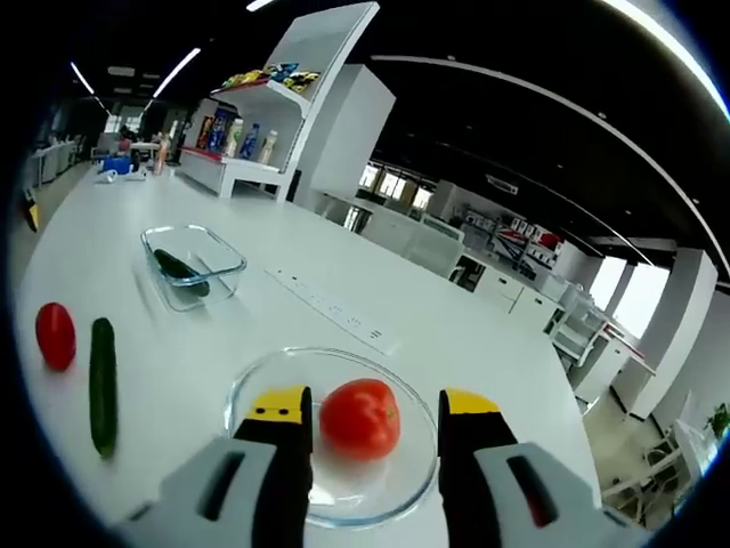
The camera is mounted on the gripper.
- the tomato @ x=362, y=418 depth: 0.16 meters
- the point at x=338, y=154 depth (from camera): 2.90 meters
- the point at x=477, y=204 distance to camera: 5.54 meters
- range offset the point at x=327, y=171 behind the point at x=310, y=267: 2.34 meters
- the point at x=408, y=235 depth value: 1.08 meters
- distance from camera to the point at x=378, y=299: 0.57 meters
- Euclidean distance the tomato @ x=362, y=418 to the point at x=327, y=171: 3.19 meters
